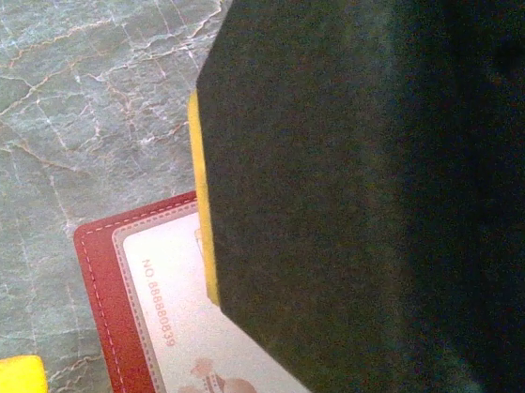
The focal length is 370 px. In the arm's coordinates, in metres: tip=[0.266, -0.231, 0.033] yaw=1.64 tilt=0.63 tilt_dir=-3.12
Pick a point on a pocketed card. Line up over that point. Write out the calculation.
Pocketed card: pixel (196, 385)
Spot straight below the gripper: (223, 351)
Error right in the picture: about -0.009 m
Error up in the picture: about -0.008 m
Picture right, in the arm's axes = (cos(yaw), sin(yaw)) = (cos(1.64), sin(1.64)) = (-0.069, 0.998)
Picture up, in the arm's axes = (-sin(yaw), cos(yaw)) = (-0.998, -0.069)
Move = error right * picture right + error up * picture up = -0.009 * (-0.069, 0.998) + (-0.008) * (-0.998, -0.069) = (0.009, -0.008) m
New position = tip + move = (0.266, -0.231) + (0.009, -0.008) = (0.275, -0.239) m
Length of the move = sqrt(0.009^2 + (-0.008)^2) = 0.012 m
Lined up already (within 0.02 m)? 0.012 < 0.02, so yes
